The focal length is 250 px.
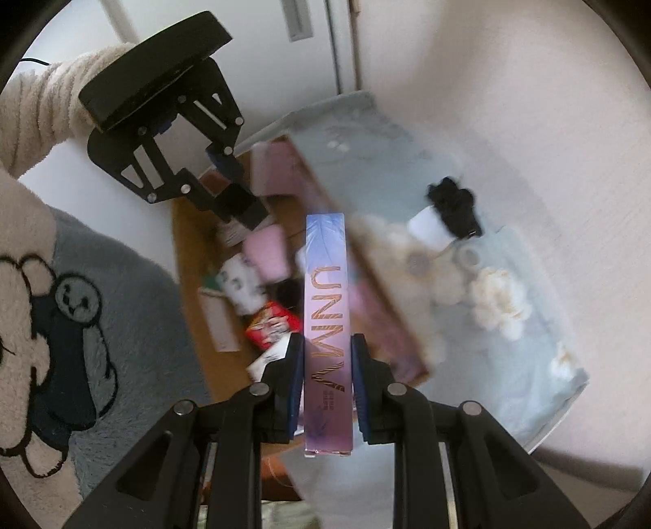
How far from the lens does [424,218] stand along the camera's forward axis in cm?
33.0

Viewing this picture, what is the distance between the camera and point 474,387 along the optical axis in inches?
9.47

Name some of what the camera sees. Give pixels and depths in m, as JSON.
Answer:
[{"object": "purple UNNY box", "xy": [326, 318], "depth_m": 0.120}]

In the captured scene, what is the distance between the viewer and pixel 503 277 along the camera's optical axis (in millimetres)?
289

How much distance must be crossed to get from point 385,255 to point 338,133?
0.836 ft

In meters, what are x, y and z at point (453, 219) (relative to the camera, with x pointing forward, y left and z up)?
(0.298, -0.168, 0.072)

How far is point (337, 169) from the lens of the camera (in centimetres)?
37.0

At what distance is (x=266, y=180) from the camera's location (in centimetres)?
32.1

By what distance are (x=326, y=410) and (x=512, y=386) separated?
0.289 meters

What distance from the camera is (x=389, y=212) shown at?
0.337 metres

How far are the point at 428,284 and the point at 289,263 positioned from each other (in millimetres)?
176

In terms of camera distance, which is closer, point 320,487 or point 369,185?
point 320,487

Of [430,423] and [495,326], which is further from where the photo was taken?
[495,326]

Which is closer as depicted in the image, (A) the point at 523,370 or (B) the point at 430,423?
(B) the point at 430,423

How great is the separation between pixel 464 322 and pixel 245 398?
0.285 meters

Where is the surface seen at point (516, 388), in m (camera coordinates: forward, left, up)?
(0.232, -0.249, -0.150)

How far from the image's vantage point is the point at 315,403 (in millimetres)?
101

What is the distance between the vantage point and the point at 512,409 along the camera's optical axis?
22.0 centimetres
